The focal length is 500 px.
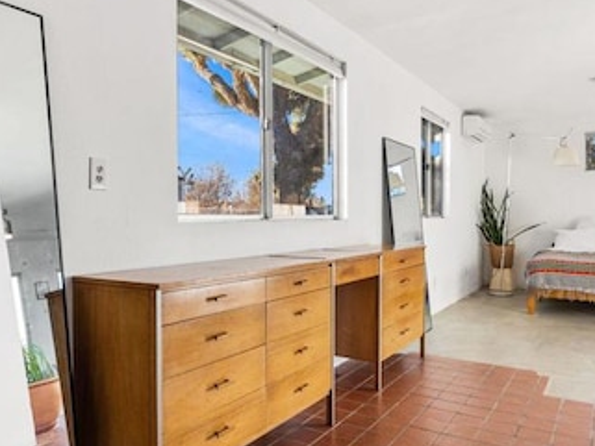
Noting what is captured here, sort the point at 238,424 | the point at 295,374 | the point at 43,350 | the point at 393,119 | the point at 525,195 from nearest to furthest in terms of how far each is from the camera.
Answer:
the point at 43,350 → the point at 238,424 → the point at 295,374 → the point at 393,119 → the point at 525,195

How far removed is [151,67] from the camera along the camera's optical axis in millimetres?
2219

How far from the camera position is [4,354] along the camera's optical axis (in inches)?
60.6

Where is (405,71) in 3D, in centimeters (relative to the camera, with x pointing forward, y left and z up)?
(498, -104, 149)

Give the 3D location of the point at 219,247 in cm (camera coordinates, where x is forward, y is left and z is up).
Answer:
(265, 42, -13)

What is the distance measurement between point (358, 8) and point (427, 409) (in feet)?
8.70

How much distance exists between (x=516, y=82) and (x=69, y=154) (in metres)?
5.06

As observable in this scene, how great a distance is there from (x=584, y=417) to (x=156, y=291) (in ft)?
8.33

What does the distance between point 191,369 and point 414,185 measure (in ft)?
12.1

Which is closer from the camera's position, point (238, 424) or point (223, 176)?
point (238, 424)

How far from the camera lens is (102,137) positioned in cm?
199

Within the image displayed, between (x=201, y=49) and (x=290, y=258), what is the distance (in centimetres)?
123

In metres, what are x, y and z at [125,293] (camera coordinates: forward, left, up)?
(1.71, 0.60, -0.24)

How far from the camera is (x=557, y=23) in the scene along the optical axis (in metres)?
3.83

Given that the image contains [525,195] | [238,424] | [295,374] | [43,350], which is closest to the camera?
[43,350]

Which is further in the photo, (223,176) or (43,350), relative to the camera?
(223,176)

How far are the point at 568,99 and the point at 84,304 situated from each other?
6.40 metres

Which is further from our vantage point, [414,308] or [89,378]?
[414,308]

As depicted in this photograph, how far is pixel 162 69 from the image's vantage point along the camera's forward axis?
2276mm

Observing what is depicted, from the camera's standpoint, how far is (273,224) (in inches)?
123

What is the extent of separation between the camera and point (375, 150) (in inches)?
170

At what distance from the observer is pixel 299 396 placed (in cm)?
240

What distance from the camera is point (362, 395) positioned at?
3182 millimetres
